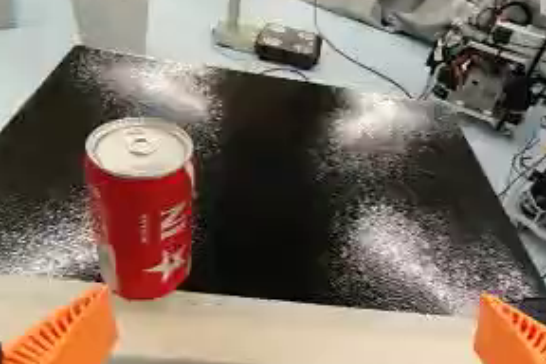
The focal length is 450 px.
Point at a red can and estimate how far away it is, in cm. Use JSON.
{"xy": [141, 209], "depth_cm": 26.0}
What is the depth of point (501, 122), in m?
2.327
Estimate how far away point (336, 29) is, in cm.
300.7
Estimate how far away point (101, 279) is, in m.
0.318
